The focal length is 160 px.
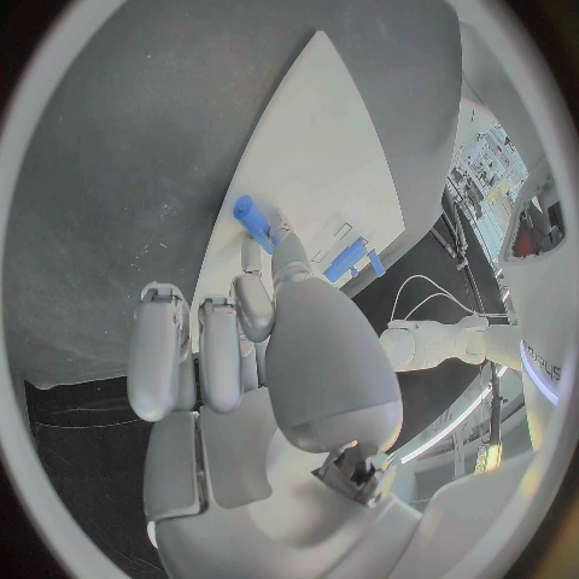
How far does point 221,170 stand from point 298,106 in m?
0.052

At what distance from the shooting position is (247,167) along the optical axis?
84mm

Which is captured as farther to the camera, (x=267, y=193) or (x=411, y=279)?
(x=411, y=279)

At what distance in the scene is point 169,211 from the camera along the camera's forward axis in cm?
8.1

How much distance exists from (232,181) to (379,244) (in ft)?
1.015

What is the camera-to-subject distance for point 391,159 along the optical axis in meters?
0.121

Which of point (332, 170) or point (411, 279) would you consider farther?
point (411, 279)

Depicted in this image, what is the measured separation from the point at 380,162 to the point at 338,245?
0.089 metres

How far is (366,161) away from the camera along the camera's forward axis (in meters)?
0.113

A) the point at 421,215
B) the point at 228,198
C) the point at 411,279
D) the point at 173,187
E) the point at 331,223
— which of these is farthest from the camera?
the point at 411,279

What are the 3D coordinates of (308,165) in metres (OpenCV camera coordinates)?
(0.017, -0.068, 0.099)

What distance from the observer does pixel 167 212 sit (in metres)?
0.081

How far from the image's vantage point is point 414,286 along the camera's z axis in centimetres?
63.2

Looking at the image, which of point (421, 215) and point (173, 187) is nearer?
point (173, 187)

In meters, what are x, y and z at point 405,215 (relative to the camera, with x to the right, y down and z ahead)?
(0.236, -0.114, 0.250)

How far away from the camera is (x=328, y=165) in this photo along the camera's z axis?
10.4cm

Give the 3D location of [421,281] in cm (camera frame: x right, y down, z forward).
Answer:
(65.3, -2.8, 60.6)

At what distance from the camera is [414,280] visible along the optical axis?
0.629 meters

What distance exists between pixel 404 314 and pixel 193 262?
88.3 cm

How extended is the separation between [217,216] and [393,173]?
182 millimetres

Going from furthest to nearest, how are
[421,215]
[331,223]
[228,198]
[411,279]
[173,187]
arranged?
1. [411,279]
2. [421,215]
3. [331,223]
4. [228,198]
5. [173,187]

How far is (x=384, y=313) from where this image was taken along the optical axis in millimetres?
747

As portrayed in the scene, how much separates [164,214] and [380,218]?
0.257 metres
